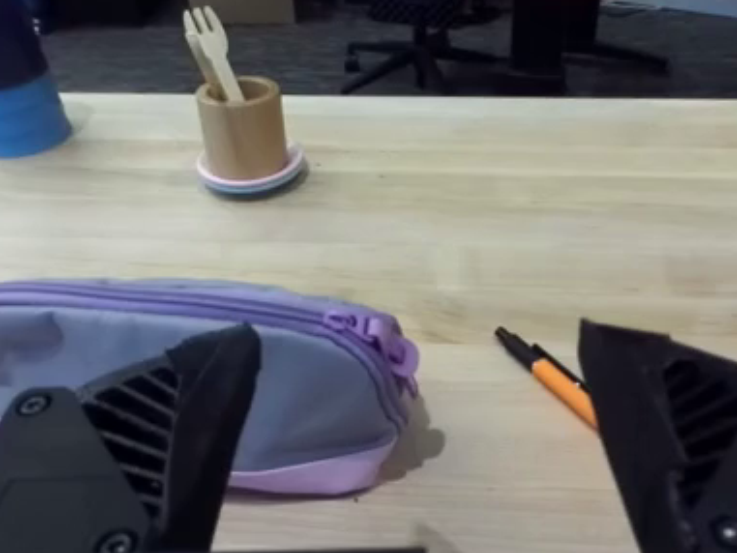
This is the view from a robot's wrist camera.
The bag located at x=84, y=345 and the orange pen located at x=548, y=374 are 22.2 centimetres apart.
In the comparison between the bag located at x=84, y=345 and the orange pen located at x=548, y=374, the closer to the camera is the bag.
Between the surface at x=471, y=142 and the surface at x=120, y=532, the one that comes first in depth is the surface at x=120, y=532.
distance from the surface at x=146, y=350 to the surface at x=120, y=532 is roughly 19.6 centimetres
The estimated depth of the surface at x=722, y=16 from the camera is 297.5 centimetres.
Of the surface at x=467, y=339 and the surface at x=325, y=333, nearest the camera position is the surface at x=325, y=333.
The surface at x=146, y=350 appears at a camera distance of 30.1 centimetres.
